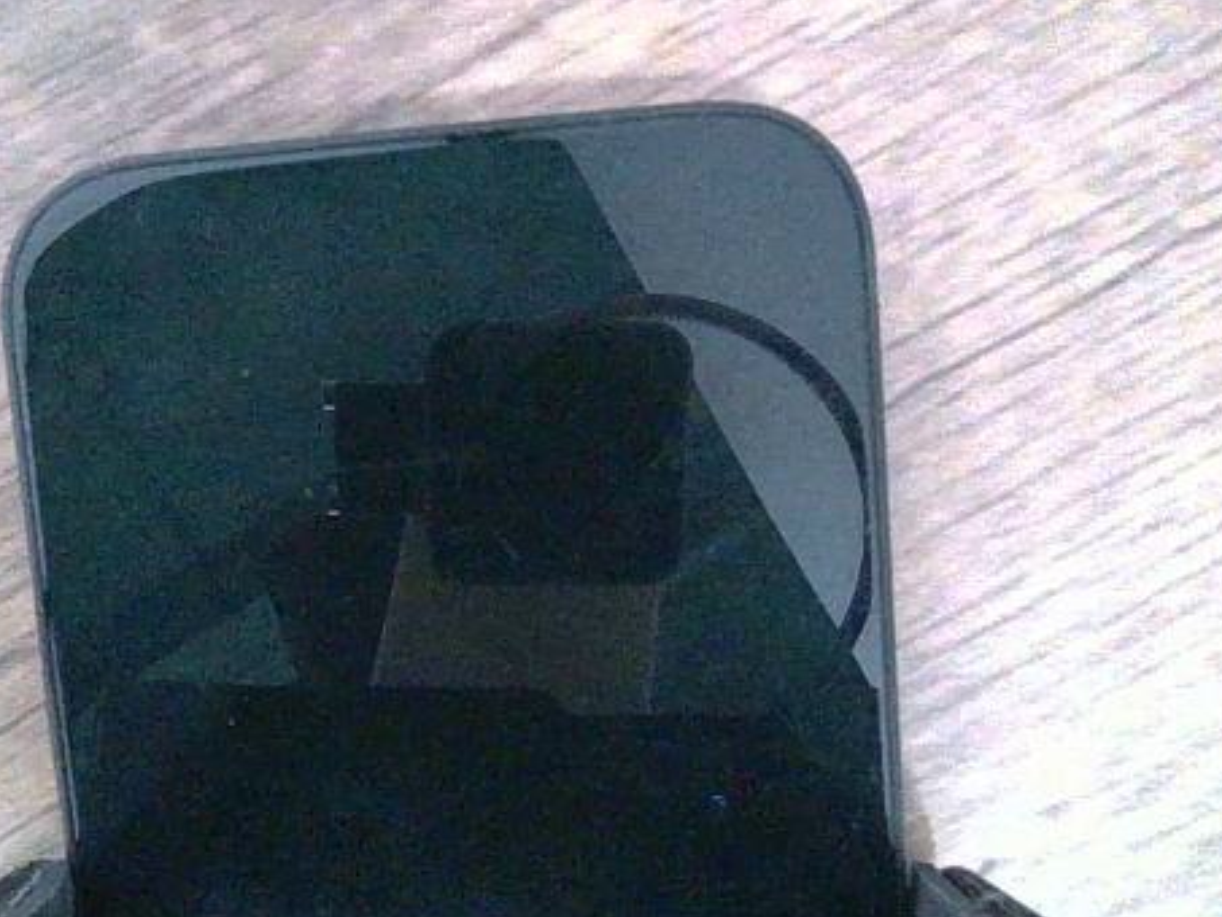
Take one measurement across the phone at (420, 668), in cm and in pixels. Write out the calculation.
Physical span ≈ 7.0 cm
Opposite edges: (52, 686), (887, 646)
Span in pixels = √((887 − 52)² + (686 − 646)²) = 836 px
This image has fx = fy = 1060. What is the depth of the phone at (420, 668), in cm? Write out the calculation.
Distance from the camera = focal length × physical span / span in pixels = 1060 × 7.0 / 836 = 8.9 cm
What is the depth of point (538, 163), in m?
0.084
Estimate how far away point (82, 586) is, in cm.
8.8
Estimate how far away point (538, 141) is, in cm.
8.4
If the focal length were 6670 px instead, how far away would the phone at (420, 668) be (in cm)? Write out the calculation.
Distance from the camera = focal length × physical span / span in pixels = 6670 × 7.0 / 836 = 55.8 cm
